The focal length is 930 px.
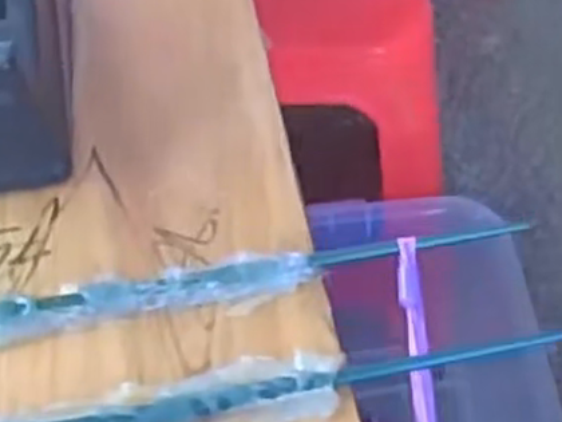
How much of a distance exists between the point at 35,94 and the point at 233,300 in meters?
0.112

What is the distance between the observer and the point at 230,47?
0.440 m

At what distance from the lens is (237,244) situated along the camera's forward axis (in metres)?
0.375

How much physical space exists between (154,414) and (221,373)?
27 mm

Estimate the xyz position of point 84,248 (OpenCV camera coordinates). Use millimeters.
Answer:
(-76, 14, 379)

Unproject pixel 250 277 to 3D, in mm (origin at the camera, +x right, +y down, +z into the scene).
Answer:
(-11, 25, 359)

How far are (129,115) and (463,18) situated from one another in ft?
3.759

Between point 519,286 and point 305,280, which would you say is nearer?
point 305,280

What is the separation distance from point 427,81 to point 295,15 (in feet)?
0.463

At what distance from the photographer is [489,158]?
1.289 m

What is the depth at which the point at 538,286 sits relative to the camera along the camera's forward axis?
46.07 inches

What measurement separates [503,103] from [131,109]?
3.359 feet

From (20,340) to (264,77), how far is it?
156 mm

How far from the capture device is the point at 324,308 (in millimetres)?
356

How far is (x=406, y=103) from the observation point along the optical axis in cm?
87.6

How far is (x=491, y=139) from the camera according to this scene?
1.313 meters

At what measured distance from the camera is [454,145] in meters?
1.310

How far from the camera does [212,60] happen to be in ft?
1.426

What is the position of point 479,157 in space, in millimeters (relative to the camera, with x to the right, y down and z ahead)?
(280, -75, 1295)
